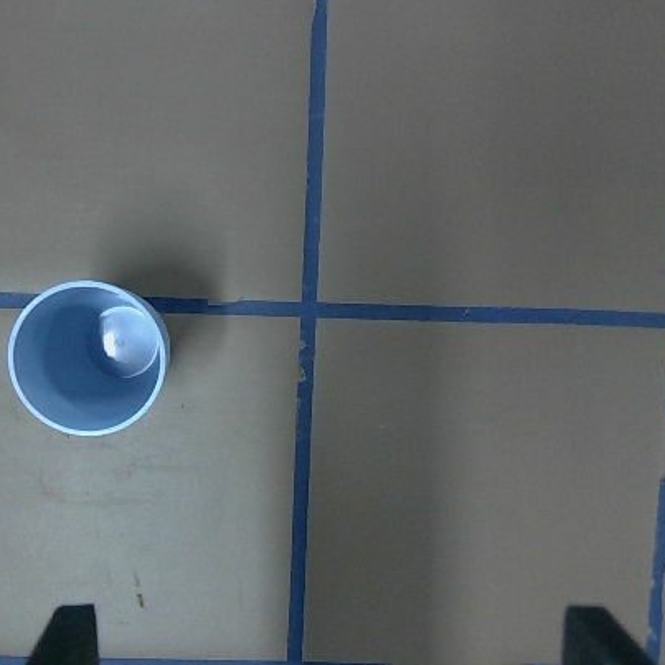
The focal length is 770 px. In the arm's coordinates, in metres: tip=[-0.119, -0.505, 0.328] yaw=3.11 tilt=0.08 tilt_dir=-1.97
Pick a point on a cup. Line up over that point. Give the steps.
Cup: pixel (89, 342)
Spot straight below the gripper: (273, 420)
Offset right in the picture ≈ -0.116 m
Offset up in the picture ≈ 0.052 m
Picture right, in the arm's axes = (cos(yaw), sin(yaw)) = (cos(3.11), sin(3.11)) = (-1.000, 0.032)
Picture up, in the arm's axes = (-sin(yaw), cos(yaw)) = (-0.032, -1.000)
Move = offset right × picture right + offset up × picture up = -0.116 × (-1.000, 0.032) + 0.052 × (-0.032, -1.000) = (0.114, -0.056) m
Target = tip + move = (-0.119, -0.505) + (0.114, -0.056) = (-0.005, -0.561) m
Distance to move = √(0.114² + (-0.056)²) = 0.127 m
Already lined up (within 0.02 m)? 0.127 ≥ 0.02, so no
